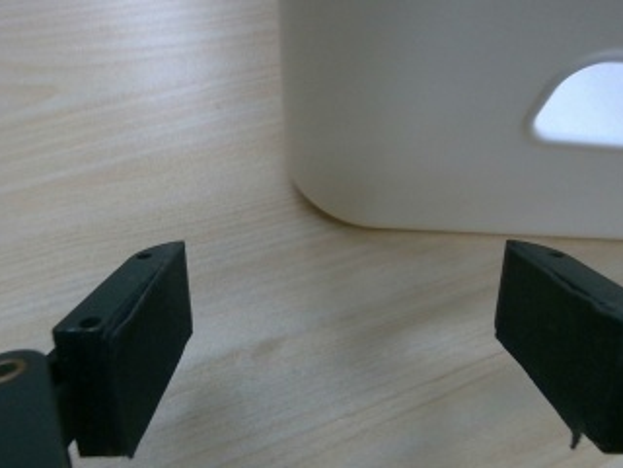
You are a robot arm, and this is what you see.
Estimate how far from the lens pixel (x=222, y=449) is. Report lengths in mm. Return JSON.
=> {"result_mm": 112}
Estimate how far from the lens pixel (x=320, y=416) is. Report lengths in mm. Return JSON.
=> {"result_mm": 118}
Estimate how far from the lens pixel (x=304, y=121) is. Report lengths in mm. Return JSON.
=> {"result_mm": 119}
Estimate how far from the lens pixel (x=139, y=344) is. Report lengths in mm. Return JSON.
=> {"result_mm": 73}
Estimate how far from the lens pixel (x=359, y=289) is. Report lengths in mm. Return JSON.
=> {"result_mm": 140}
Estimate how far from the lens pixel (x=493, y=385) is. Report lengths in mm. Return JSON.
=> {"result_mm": 127}
